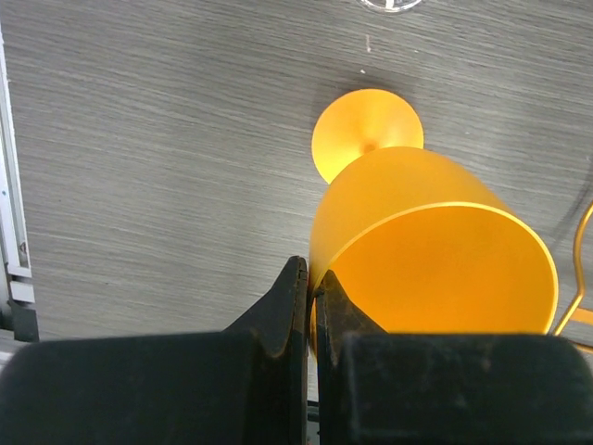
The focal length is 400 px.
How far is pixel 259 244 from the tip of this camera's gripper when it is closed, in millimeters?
190

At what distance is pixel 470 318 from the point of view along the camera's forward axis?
0.489 ft

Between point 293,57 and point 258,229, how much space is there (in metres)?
0.134

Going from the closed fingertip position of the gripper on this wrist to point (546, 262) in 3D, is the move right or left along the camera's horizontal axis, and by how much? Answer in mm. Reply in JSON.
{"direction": "right", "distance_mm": 70}

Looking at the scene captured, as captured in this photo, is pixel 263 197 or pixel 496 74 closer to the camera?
pixel 496 74

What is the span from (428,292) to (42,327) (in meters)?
0.383

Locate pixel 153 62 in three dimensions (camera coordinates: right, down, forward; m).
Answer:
(-0.098, -0.110, 0.282)

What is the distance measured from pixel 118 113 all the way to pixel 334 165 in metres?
0.163

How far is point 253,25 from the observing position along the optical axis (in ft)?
0.873

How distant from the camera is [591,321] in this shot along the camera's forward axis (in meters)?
0.284

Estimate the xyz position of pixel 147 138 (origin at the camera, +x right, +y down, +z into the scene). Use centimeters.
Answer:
(-11.0, -6.3, 30.6)

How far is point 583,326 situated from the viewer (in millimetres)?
342

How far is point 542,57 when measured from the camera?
25.6 cm

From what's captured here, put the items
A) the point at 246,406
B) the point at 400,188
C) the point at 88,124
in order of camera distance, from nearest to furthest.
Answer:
the point at 246,406
the point at 400,188
the point at 88,124

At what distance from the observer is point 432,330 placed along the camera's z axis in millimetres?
155

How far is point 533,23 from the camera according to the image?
24.8 centimetres

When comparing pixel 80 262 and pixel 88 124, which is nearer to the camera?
pixel 88 124

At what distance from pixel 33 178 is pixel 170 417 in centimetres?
36.1

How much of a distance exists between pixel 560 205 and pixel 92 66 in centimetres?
36.1

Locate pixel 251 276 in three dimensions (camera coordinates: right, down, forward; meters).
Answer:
(-0.038, 0.047, 0.350)

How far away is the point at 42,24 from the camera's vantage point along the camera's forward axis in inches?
10.99

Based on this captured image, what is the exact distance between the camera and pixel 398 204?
110 mm

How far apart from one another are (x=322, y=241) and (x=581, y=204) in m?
0.274

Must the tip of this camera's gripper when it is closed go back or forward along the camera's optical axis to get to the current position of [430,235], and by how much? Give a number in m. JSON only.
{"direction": "forward", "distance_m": 0.023}

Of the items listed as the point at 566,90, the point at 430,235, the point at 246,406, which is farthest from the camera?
the point at 566,90

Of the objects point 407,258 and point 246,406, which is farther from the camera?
point 407,258

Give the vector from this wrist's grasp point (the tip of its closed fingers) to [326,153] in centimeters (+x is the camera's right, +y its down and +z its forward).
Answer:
(1.4, -6.5, 12.0)
